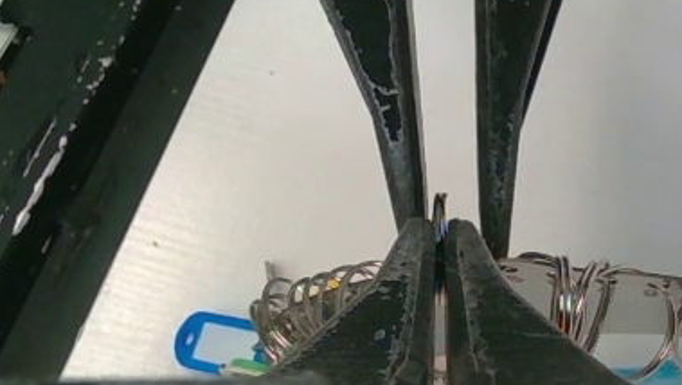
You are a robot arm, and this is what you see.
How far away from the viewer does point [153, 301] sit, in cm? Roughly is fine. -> 33
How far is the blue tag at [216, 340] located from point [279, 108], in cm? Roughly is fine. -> 11
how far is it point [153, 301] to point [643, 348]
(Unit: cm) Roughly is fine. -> 20
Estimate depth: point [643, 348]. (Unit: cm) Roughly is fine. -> 31
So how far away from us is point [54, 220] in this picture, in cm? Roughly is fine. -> 35
